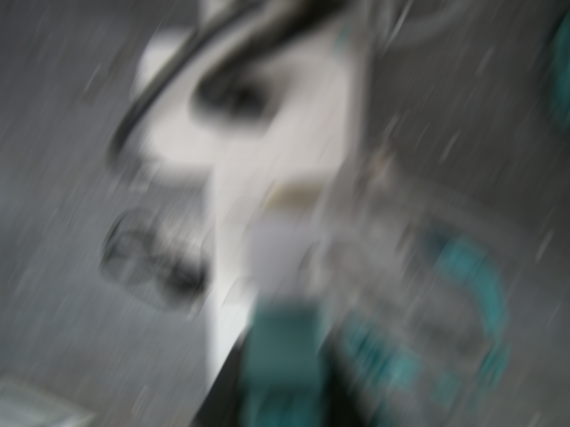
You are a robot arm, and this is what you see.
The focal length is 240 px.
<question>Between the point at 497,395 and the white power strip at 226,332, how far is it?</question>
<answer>It comes to 8 inches.</answer>
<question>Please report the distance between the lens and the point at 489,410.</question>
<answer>Looks like 7 inches.</answer>
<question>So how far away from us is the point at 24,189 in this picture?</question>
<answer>The camera is 6 inches from the point at 24,189.</answer>
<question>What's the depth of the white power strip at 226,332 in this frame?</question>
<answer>About 5 inches.</answer>
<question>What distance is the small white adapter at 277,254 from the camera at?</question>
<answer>I'd say 3 inches.</answer>
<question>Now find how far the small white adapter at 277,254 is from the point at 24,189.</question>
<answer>8 inches or so.</answer>
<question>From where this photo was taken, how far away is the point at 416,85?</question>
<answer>Roughly 5 inches.</answer>
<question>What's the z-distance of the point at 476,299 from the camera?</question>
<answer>About 6 inches from the camera.</answer>
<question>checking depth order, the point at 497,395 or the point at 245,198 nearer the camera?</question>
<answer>The nearer one is the point at 245,198.</answer>
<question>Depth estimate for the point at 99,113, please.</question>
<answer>Estimated at 6 inches.</answer>
